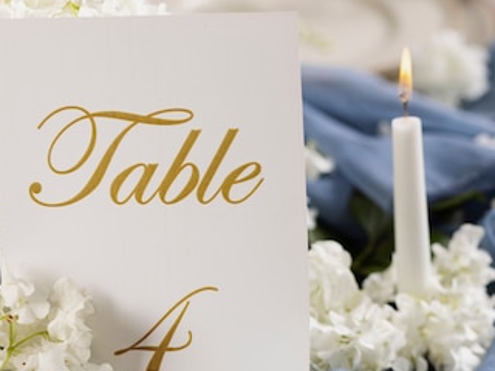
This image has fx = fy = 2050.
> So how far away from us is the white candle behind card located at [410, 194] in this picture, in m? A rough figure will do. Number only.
0.91
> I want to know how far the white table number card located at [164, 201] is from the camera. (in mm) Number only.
824
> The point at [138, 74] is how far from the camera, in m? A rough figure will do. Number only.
0.81
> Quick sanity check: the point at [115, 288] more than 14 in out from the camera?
yes
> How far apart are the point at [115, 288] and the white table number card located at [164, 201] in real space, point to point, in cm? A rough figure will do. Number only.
4
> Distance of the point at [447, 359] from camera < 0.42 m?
no
